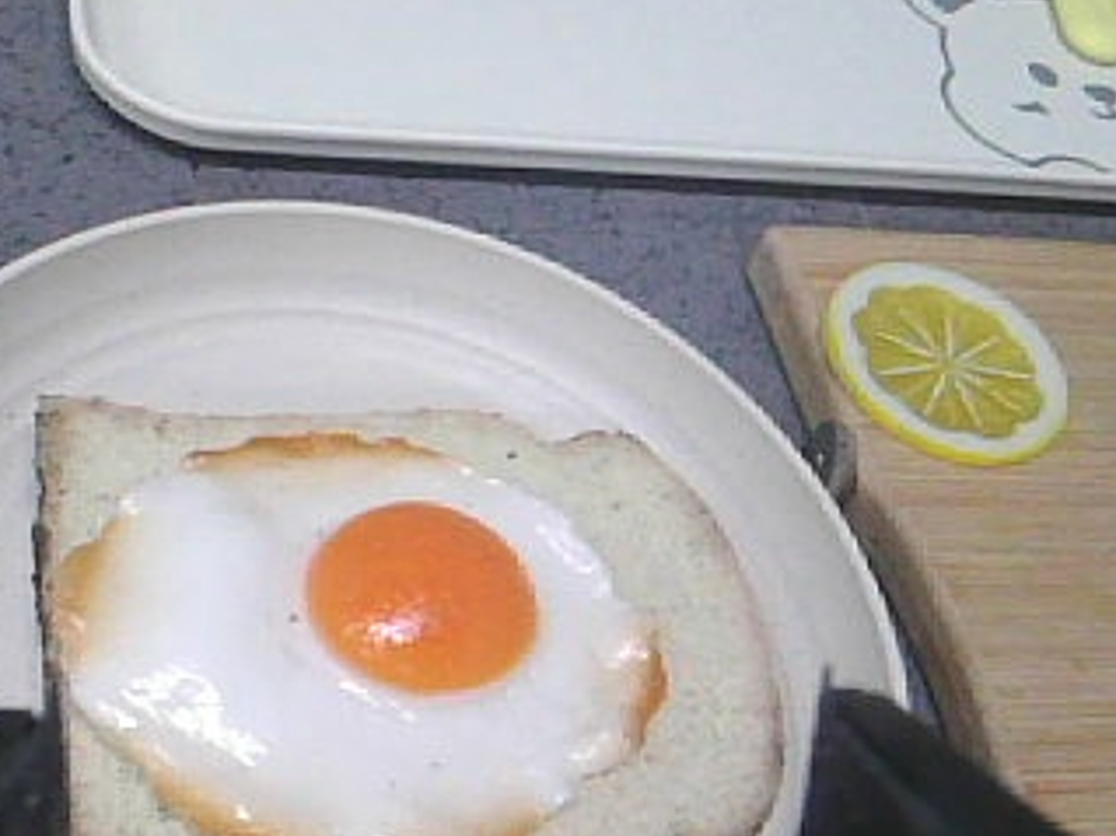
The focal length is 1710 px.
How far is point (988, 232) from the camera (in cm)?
46.0
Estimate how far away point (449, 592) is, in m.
0.303
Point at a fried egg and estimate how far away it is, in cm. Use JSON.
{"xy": [365, 659], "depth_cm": 29.4}
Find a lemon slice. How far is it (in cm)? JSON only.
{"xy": [932, 348], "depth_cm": 39.4}
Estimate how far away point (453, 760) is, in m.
0.289
